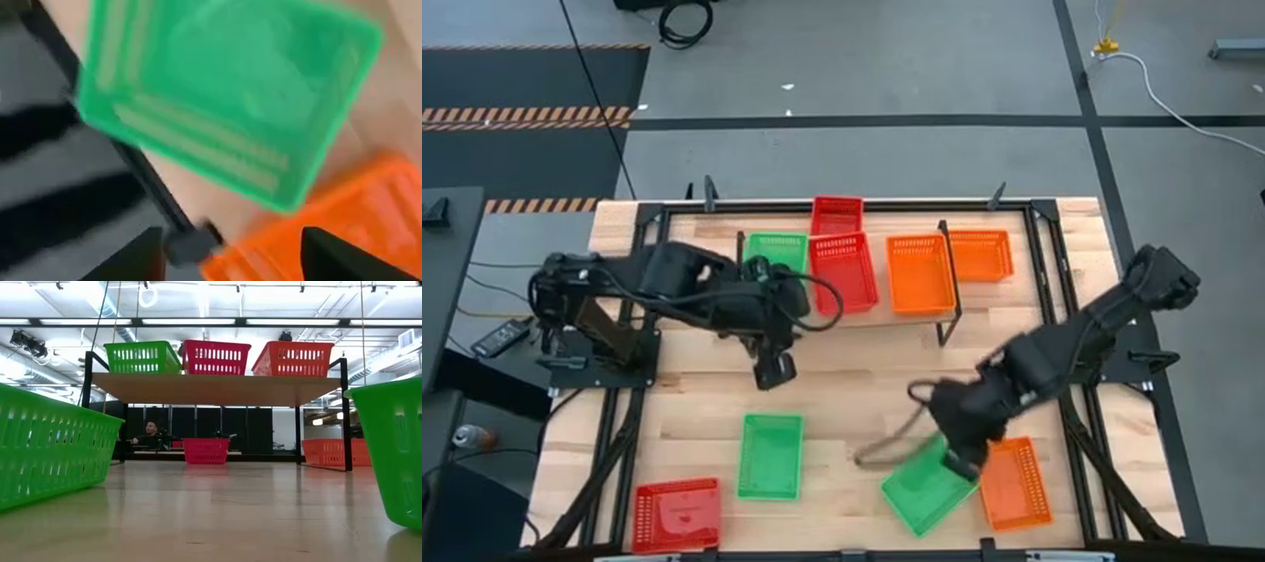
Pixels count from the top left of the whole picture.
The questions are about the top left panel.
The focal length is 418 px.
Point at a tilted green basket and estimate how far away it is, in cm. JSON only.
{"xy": [222, 66], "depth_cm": 27.7}
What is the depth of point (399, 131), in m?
0.250
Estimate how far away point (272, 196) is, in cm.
24.2
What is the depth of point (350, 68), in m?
0.214
